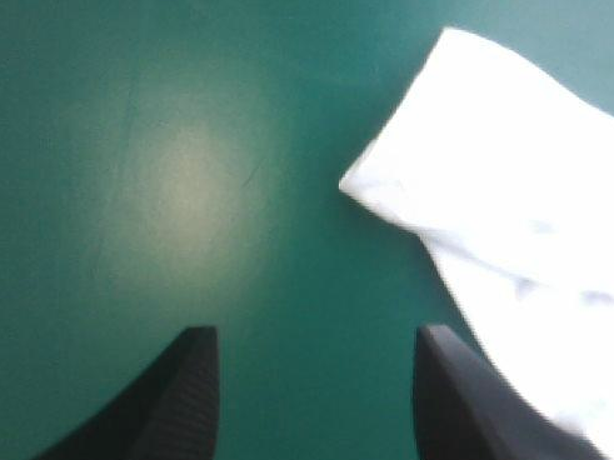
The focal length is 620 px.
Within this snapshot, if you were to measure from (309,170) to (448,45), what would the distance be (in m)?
0.061

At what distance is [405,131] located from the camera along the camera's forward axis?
194mm

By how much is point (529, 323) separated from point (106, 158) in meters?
0.160

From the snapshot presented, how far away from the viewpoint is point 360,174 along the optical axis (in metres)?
0.197

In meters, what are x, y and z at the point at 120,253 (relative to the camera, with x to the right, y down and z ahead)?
(-0.070, 0.009, 0.235)

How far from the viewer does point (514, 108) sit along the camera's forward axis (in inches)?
7.51

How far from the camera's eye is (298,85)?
0.210 metres

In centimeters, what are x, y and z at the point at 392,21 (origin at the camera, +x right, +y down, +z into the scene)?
(2.8, -6.8, 20.0)

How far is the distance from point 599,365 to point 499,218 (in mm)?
59

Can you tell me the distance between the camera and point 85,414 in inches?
9.80

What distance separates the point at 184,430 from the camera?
0.096 meters

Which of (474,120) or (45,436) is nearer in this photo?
(474,120)

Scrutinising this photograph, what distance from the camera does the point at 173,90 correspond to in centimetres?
22.0

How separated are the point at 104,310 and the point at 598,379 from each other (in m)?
0.177

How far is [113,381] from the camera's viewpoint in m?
0.244

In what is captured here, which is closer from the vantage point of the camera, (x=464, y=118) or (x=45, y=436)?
(x=464, y=118)

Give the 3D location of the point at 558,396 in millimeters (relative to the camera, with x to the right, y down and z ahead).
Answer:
(83, 55, 206)

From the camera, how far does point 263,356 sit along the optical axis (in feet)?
0.753

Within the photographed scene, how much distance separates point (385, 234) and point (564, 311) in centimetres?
6.2

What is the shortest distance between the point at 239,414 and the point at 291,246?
0.068 metres
